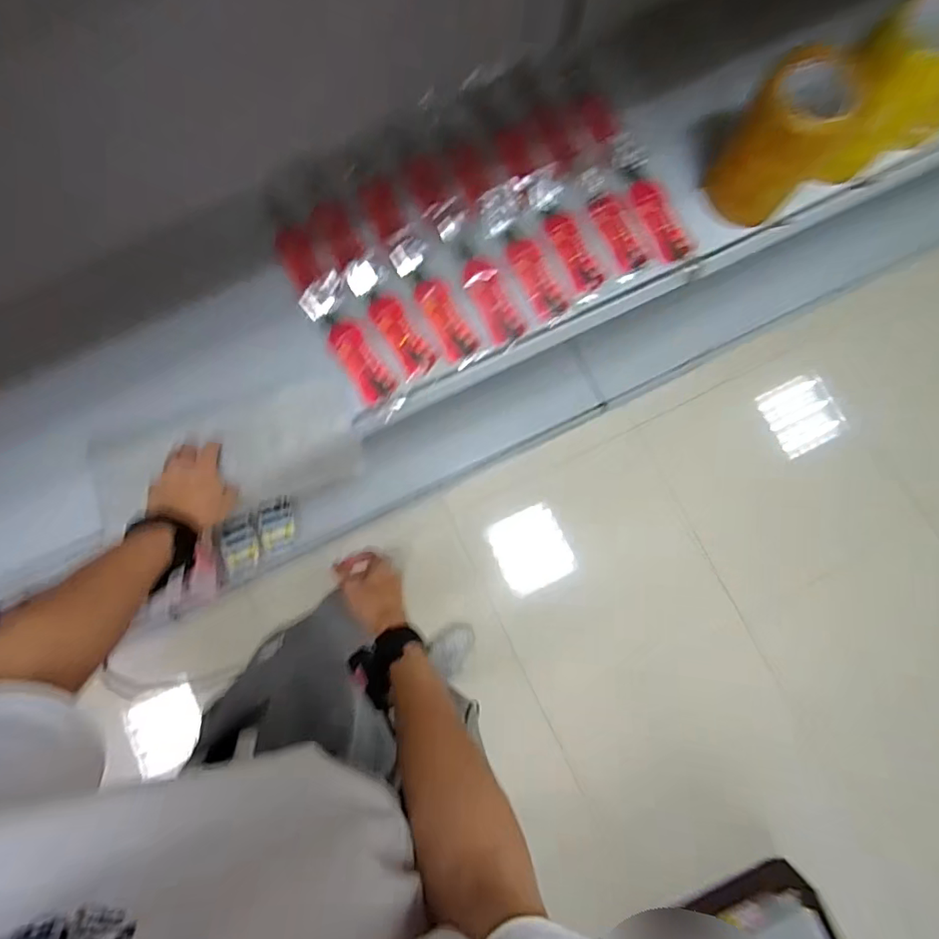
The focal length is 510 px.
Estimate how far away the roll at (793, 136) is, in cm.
62.5
